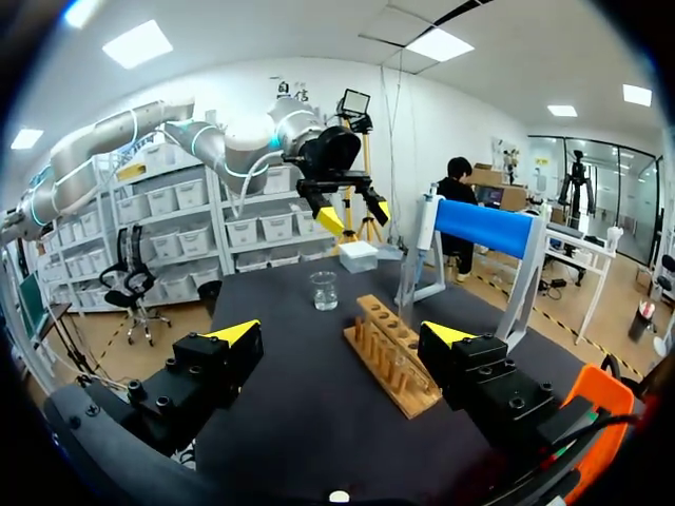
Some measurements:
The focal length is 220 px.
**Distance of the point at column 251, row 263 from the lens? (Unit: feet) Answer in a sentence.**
In this image, the depth of the point at column 251, row 263 is roughly 6.7 feet.

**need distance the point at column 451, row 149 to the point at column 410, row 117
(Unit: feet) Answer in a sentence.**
The point at column 451, row 149 and the point at column 410, row 117 sit about 2.9 feet from each other.

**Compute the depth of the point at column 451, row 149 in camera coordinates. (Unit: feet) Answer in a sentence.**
From the viewpoint of this photo, the point at column 451, row 149 is 9.7 feet away.

